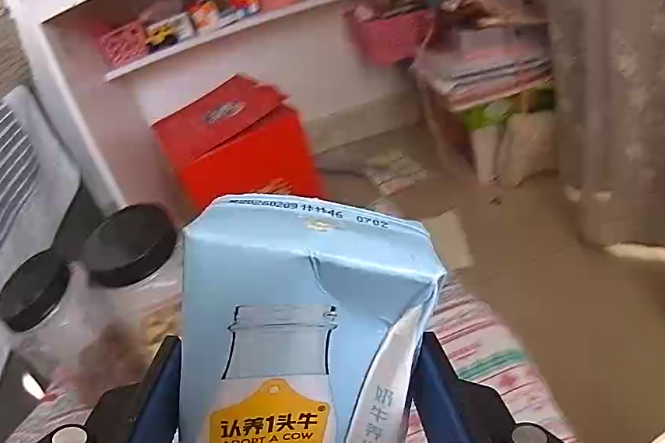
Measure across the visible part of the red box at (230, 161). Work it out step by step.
Physical span ~ 25.3 cm
Opposite edges: (183, 187), (300, 123)
Span in the image = sqrt((300 - 183)**2 + (187 - 123)**2) = 133 px
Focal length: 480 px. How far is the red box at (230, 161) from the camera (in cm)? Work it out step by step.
Distance = focal length * physical span / span in the image = 480 * 25.3 / 133 = 91.3 cm
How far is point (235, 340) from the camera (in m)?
0.10
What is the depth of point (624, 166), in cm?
63.6
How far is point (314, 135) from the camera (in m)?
1.31
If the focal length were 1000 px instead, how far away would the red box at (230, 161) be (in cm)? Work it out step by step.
Distance = focal length * physical span / span in the image = 1000 * 25.3 / 133 = 190.2 cm
